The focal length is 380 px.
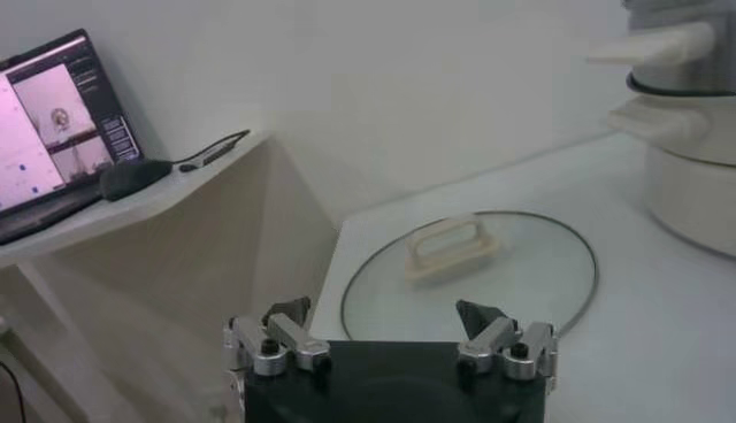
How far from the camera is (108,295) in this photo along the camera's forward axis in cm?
86.1

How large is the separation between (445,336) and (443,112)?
1.355 feet

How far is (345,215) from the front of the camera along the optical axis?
0.738m

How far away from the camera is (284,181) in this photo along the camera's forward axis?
0.718 meters

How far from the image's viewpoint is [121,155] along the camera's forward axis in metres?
0.671

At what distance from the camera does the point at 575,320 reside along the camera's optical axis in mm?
319

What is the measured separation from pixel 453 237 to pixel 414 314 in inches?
4.02

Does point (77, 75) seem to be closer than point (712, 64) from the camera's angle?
No

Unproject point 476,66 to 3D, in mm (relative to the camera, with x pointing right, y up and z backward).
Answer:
(173, 239, -612)

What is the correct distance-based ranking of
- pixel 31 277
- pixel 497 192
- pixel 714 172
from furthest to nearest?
pixel 31 277 → pixel 497 192 → pixel 714 172

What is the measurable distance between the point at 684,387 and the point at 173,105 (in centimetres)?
76.7

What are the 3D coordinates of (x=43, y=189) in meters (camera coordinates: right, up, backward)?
(-0.609, 0.045, -0.698)

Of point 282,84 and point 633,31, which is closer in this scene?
point 633,31

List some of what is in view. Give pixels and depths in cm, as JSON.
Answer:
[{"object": "cover", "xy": [539, 276], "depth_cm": 38.4}]

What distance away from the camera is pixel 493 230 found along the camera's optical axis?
1.616ft

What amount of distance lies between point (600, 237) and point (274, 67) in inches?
21.40

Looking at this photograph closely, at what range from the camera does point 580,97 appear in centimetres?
61.9

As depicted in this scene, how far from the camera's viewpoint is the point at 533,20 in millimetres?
578
